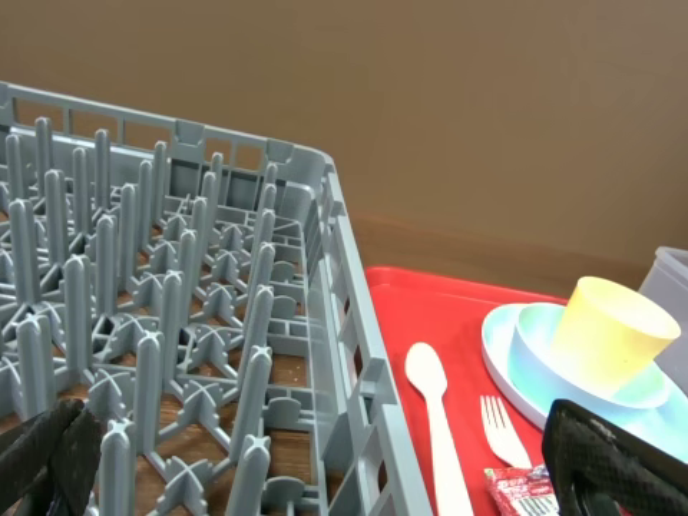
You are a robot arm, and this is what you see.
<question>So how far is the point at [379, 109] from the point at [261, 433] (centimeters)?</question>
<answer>~43.4 centimeters</answer>
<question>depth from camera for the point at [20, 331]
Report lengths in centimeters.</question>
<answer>~20.1 centimeters</answer>
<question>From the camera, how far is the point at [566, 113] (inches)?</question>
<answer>~24.1 inches</answer>
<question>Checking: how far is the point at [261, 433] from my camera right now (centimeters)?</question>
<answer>~27.9 centimeters</answer>
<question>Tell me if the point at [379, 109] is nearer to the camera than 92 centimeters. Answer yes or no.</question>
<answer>yes</answer>
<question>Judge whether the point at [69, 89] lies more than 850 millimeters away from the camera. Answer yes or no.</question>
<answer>no</answer>
